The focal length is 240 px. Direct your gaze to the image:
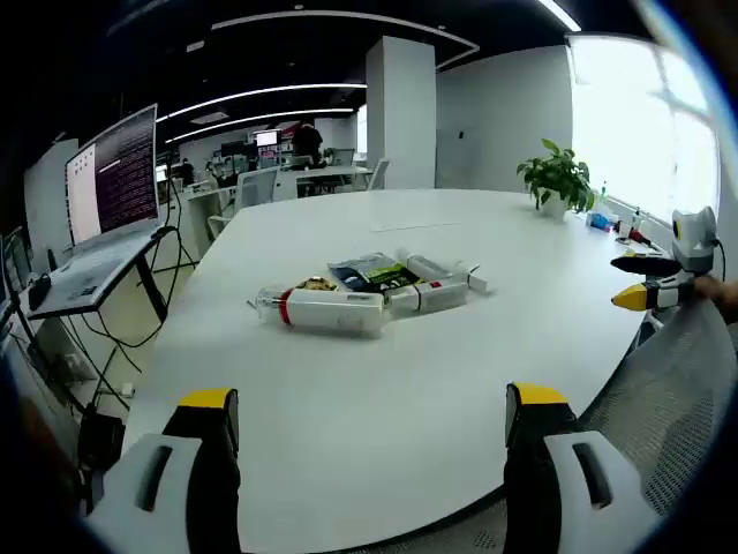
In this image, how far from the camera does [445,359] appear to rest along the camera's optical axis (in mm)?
253

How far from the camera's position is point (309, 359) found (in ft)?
0.843

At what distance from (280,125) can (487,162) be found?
15.733ft

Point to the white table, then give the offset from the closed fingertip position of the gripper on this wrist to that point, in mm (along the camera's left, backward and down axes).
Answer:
(381, 392), offset (-10, -94, 62)

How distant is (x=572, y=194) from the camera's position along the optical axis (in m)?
0.750

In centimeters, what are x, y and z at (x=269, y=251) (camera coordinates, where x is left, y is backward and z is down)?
(24.2, -53.0, -6.0)

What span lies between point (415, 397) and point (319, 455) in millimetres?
105

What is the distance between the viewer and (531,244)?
567 mm

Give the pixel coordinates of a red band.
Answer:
[284, 306]

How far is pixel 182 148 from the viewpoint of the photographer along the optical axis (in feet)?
13.174

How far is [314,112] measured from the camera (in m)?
4.938

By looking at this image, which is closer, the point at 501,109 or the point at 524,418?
the point at 524,418

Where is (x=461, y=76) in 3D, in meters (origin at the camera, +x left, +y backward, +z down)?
(-1.340, -2.589, -3.033)

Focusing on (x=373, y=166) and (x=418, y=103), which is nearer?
(x=418, y=103)

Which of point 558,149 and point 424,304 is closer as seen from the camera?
point 424,304

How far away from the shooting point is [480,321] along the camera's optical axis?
0.307m

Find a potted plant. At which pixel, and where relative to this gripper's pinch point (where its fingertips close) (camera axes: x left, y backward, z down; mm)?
(556, 179), offset (-766, -622, -456)

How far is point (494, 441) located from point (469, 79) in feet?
13.225

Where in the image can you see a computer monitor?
[113, 186]

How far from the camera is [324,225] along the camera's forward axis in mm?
681

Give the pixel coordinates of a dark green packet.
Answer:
[378, 275]

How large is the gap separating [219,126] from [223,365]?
6436 mm

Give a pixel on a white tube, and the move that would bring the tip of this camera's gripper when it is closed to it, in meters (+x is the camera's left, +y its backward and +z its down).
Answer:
(429, 296), offset (-0.078, -0.198, -0.025)
